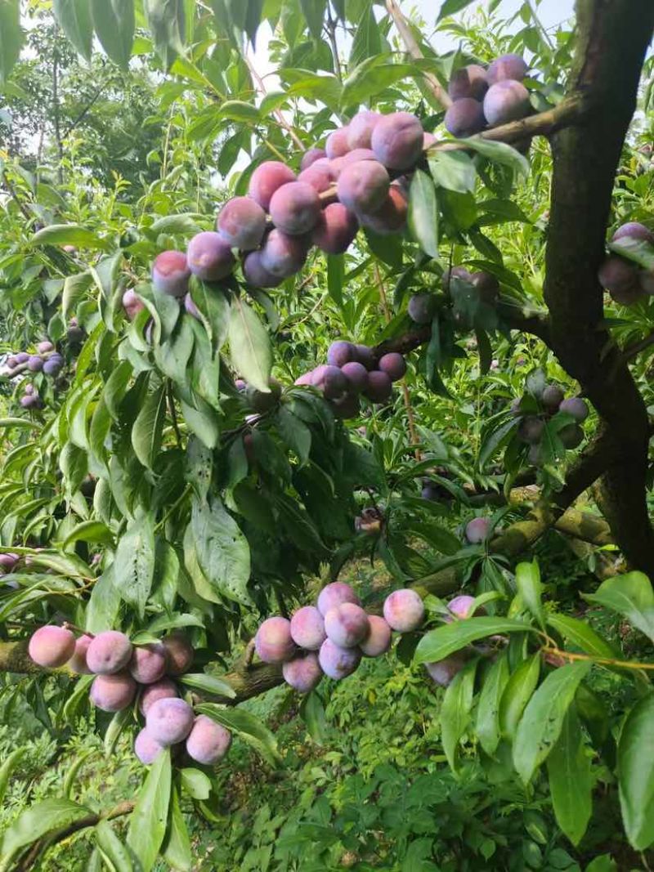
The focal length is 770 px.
Please tell me the depth of the cluster of plums near (x=141, y=680) as seen from the camera. -> 772 mm
Is the distance from the camera to the spot at (x=569, y=254) smaller than the distance from the camera to the small dark plum near (x=242, y=223)? -> nope
What's the z-distance of the red-blushed plum near (x=397, y=140) from the camera? -> 593 mm
